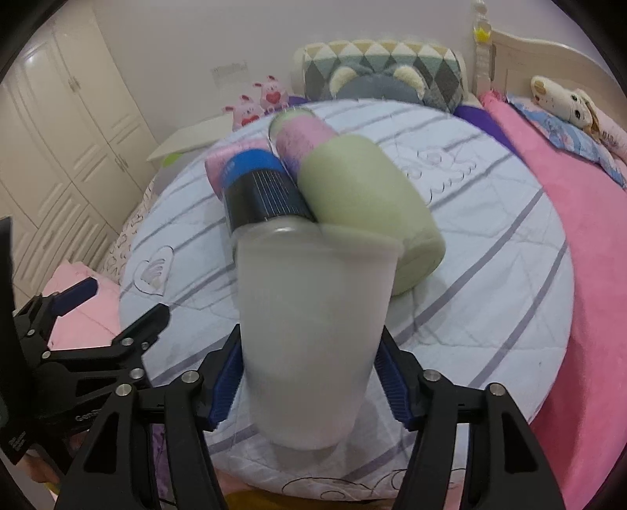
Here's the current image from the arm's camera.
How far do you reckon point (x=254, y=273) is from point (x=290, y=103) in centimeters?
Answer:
94.5
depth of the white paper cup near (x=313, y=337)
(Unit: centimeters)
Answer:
8.1
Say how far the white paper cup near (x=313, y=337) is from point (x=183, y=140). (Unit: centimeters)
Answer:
154.3
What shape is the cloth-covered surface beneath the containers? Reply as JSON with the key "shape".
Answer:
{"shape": "round"}
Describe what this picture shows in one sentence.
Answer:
A black gripper holds a white cup over a round, cloth-covered surface with several cylindrical containers on it, in a bedroom with a bed and pale cupboards.
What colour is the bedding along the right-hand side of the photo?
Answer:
The bedding on the right is pink.
